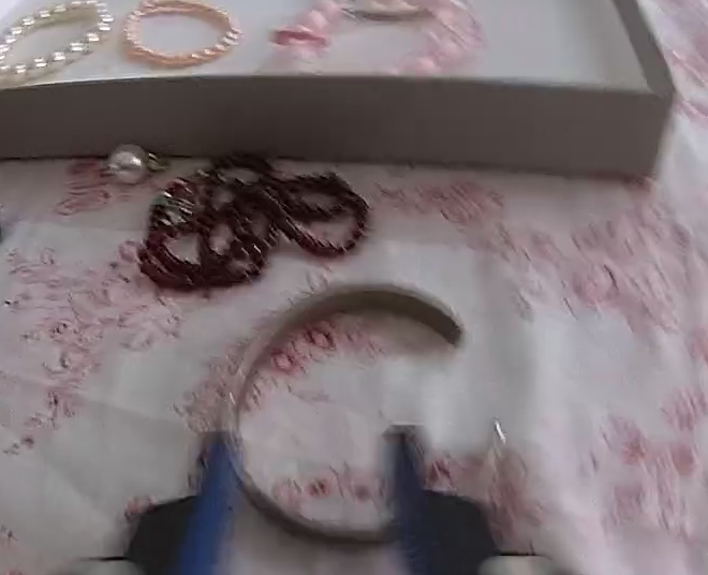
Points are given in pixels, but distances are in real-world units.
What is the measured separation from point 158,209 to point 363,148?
67 mm

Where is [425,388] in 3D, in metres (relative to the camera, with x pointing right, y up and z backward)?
(0.017, -0.024, -0.155)

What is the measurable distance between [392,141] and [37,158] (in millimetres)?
133

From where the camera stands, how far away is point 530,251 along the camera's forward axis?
0.596ft

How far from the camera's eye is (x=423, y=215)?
0.193m

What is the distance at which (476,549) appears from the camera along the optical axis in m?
0.085

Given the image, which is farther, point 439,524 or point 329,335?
point 329,335

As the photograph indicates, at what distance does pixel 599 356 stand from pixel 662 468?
1.31 inches

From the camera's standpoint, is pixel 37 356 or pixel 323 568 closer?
pixel 323 568

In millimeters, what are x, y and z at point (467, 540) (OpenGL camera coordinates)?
(16, -35, -86)

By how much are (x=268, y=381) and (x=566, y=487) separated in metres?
0.075

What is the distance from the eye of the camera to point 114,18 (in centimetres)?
29.7

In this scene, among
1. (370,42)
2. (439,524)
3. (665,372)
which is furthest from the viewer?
(370,42)

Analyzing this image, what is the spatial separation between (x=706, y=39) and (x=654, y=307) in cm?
17.3

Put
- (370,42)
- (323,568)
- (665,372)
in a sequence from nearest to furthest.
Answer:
(323,568)
(665,372)
(370,42)

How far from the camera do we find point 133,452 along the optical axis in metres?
0.148

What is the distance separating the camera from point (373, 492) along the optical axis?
0.456 feet

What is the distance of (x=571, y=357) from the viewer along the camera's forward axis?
15.8 centimetres

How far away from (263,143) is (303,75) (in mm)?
30

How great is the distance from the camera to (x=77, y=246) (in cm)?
19.4

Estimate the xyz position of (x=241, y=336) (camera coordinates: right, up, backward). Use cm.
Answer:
(-2.9, -1.3, -16.8)

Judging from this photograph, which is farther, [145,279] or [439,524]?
[145,279]

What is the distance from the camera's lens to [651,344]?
159mm
